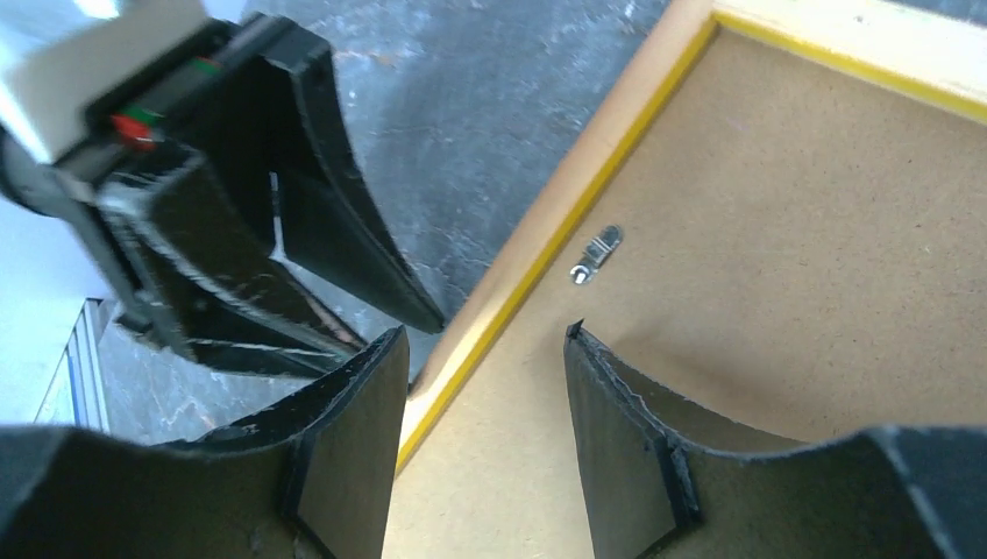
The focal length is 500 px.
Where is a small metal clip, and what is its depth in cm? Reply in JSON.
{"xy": [604, 243], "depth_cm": 17.1}
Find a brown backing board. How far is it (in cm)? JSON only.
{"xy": [786, 290], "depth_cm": 14.0}
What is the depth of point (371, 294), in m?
0.208
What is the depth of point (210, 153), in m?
0.142
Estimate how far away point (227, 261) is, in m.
0.138
